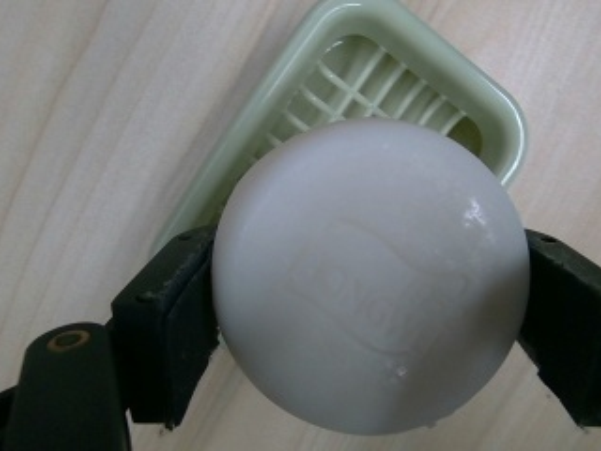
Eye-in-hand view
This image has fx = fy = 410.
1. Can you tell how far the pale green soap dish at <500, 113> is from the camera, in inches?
~5.2 in
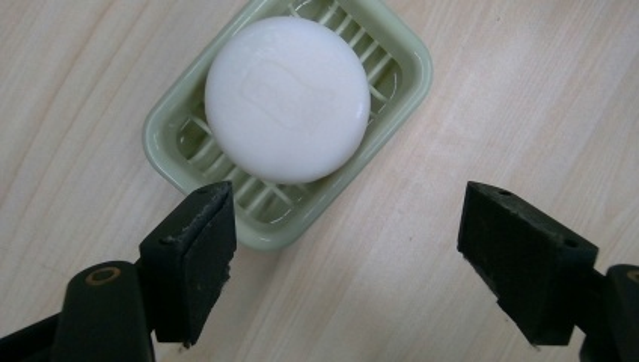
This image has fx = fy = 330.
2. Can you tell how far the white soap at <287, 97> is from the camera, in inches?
~4.8 in
